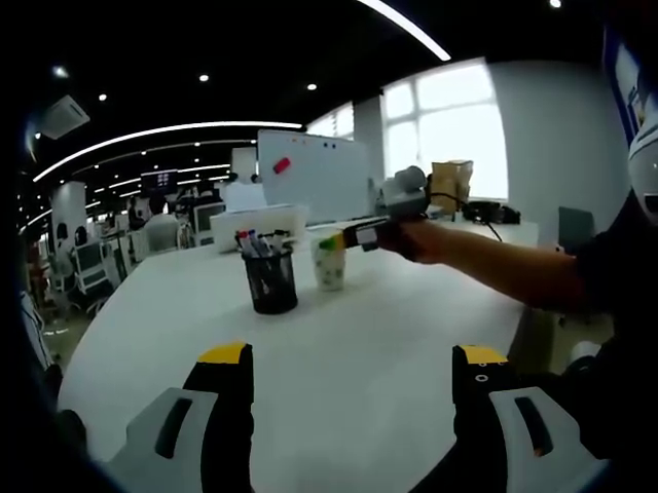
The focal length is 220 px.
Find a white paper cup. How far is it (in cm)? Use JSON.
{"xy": [327, 261], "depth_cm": 39.5}
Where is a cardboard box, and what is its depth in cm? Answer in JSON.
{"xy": [450, 175], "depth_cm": 146.2}
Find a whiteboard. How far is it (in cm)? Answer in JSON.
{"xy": [325, 177], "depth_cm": 139.8}
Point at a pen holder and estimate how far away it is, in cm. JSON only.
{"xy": [270, 274], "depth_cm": 31.7}
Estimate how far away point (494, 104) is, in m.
1.55
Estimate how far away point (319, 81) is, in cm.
280.1
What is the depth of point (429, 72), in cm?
196.0
